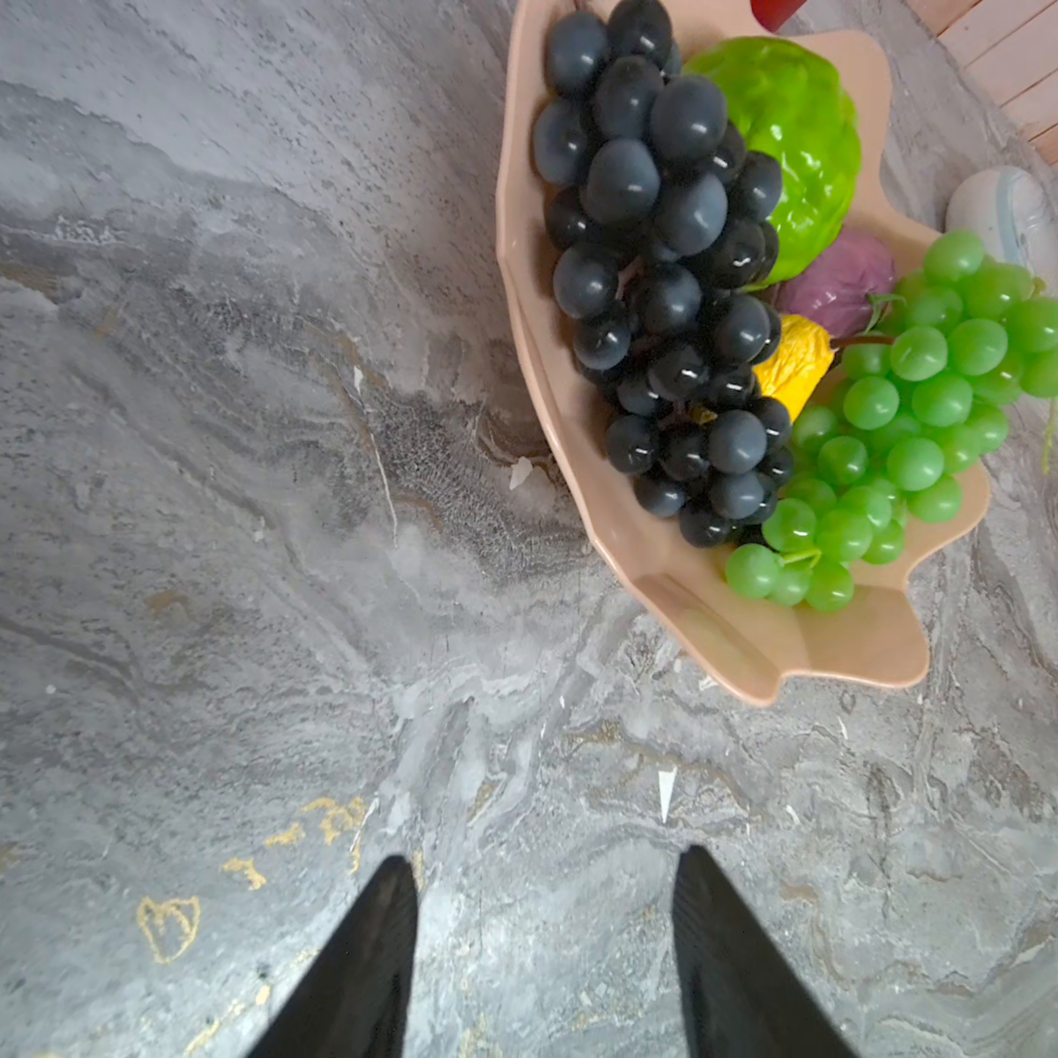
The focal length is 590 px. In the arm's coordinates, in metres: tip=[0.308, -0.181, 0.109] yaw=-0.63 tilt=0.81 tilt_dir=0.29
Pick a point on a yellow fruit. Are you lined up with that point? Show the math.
Yellow fruit: pixel (799, 365)
Spot straight below the gripper: (360, 776)
Gap right in the image ≈ 0.134 m
Gap up in the image ≈ 0.127 m
Image right, in the arm's axes = (cos(yaw), sin(yaw)) = (cos(-0.63), sin(-0.63)) = (0.808, -0.589)
Image up, in the arm's axes = (-sin(yaw), cos(yaw)) = (0.589, 0.808)
Move = gap right * image right + gap up * image up = 0.134 * (0.808, -0.589) + 0.127 * (0.589, 0.808) = (0.183, 0.024) m
New position = tip + move = (0.308, -0.181) + (0.183, 0.024) = (0.491, -0.157) m
Distance to move = sqrt(0.183^2 + 0.024^2) = 0.185 m
Lined up (within 0.02 m)? 0.185 >= 0.02, so no
